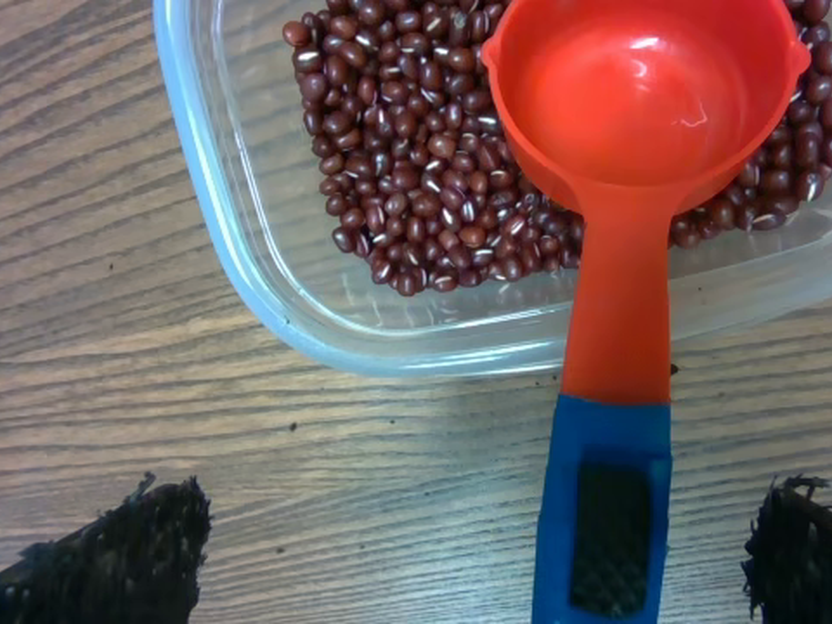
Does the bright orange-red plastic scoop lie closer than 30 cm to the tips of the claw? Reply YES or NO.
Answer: YES
